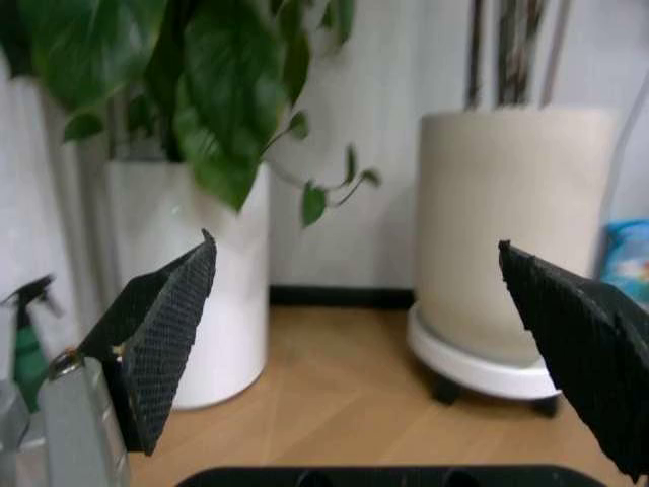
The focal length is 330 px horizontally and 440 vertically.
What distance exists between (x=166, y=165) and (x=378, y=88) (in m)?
0.750

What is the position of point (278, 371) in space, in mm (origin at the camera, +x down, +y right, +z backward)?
(251, -115, -877)

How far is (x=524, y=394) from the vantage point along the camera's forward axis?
683 mm

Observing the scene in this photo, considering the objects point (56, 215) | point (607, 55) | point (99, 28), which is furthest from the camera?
point (607, 55)

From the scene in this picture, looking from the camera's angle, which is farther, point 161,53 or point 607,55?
point 607,55

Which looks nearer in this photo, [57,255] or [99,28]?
[99,28]

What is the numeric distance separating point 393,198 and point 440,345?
50.3 cm

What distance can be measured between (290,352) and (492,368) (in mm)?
526

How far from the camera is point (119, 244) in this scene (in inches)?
28.58

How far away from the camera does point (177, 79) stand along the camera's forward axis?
60.4 cm

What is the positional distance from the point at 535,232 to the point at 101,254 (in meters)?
1.090

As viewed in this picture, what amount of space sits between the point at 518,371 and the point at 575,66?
0.879 meters

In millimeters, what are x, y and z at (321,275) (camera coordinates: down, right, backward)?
(80, 2, -1233)

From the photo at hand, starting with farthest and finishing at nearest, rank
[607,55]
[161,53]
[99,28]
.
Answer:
[607,55] → [161,53] → [99,28]

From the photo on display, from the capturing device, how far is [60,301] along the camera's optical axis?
77.0 cm

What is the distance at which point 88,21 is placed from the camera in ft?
1.534

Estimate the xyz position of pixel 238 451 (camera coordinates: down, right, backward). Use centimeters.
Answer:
(30.5, -16.4, -64.6)

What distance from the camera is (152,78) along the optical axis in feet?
1.936

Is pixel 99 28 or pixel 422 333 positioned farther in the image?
pixel 422 333

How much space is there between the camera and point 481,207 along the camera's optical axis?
0.666 meters

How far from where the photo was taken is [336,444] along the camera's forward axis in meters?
0.667

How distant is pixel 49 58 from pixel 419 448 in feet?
2.625

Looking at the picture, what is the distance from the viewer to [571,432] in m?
0.700
